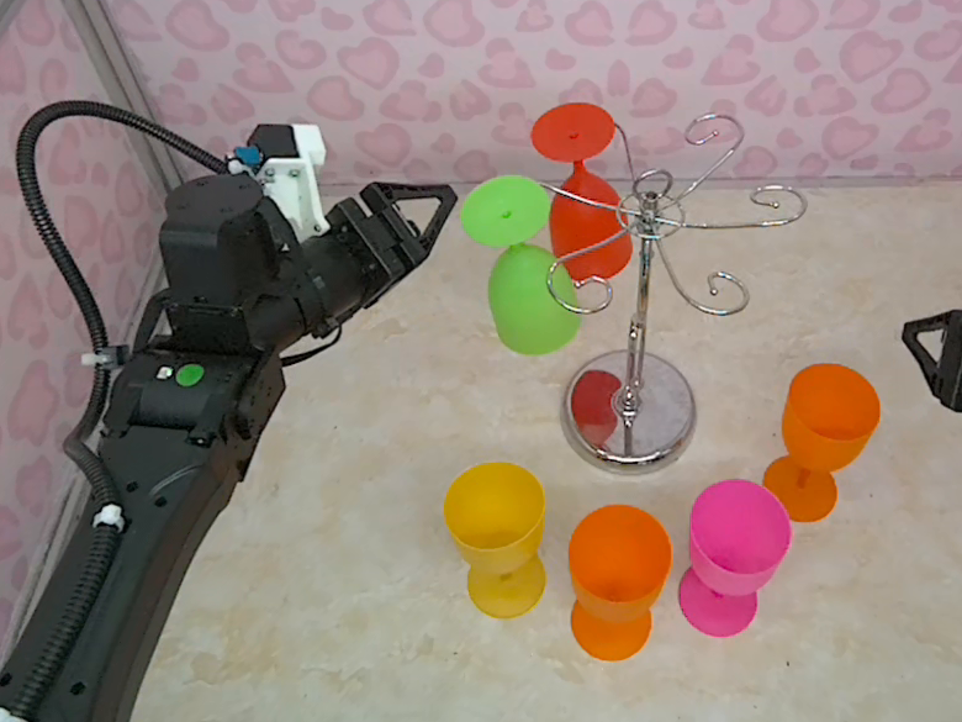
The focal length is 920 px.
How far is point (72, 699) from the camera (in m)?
0.414
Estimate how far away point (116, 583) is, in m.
0.450
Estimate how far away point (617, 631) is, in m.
0.860
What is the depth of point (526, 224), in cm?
74.5
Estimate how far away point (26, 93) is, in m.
0.955
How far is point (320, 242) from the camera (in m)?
0.642
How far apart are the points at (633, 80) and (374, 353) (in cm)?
45.5
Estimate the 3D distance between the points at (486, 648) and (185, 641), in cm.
28.0
